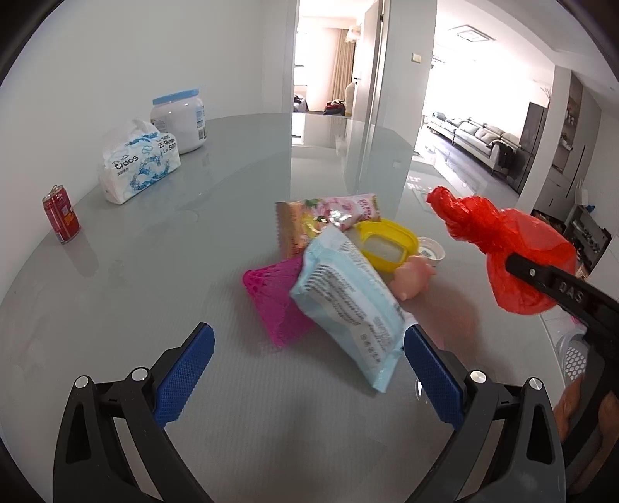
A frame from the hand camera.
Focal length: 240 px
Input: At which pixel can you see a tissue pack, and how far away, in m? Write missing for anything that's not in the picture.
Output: <139, 166>, 0.314m
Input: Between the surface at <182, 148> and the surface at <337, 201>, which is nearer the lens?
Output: The surface at <337, 201> is closer.
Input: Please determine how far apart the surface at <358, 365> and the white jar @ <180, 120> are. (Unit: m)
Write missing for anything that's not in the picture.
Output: 0.576m
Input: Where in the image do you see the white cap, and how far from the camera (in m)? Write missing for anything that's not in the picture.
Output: <431, 252>, 0.261m
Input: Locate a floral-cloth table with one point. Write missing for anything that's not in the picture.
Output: missing
